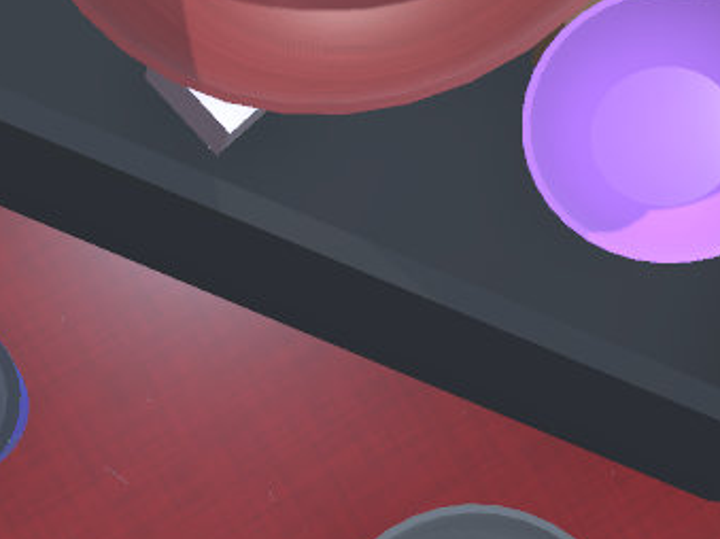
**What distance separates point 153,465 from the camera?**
55.5 cm

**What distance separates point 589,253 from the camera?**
59.9 cm

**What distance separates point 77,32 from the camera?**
56.5 cm

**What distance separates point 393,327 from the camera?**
48.0 cm

